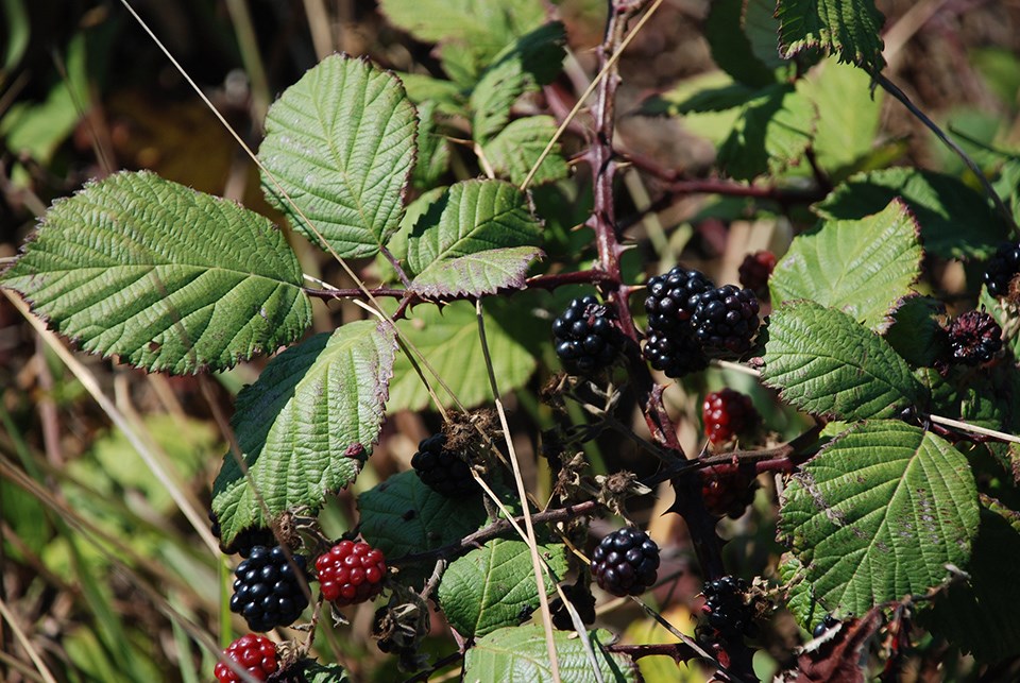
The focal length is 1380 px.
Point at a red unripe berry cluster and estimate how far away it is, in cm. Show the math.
Location: (351, 573)
Edge pixels: (319, 582), (385, 563)
Size in pixels = sqrt((385 - 319)^2 + (582 - 563)^2) = 69 px
Actual size: about 1.6 cm
Distance from the camera = focal length * actual size / size in pixels = 1380 * 1.6 / 69 = 32.0 cm
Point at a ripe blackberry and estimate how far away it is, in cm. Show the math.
Location: (269, 588)
Edge pixels: (258, 630), (279, 546)
Size in pixels = sqrt((279 - 258)^2 + (630 - 546)^2) = 87 px
Actual size: about 2.0 cm
Distance from the camera = focal length * actual size / size in pixels = 1380 * 2.0 / 87 = 31.7 cm
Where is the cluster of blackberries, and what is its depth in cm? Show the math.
Location: (696, 321)
Edge pixels: (648, 328), (758, 311)
Size in pixels = sqrt((758 - 648)^2 + (328 - 311)^2) = 111 px
Actual size: about 2.7 cm
Distance from the camera = focal length * actual size / size in pixels = 1380 * 2.7 / 111 = 33.6 cm
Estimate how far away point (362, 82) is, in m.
0.356
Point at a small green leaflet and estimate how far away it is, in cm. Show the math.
Location: (306, 425)
Edge pixels: (223, 540), (385, 323)
Size in pixels = sqrt((385 - 223)^2 + (540 - 323)^2) = 271 px
Actual size: about 6.3 cm
Distance from the camera = focal length * actual size / size in pixels = 1380 * 6.3 / 271 = 32.1 cm
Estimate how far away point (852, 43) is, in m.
0.338
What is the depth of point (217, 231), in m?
0.335
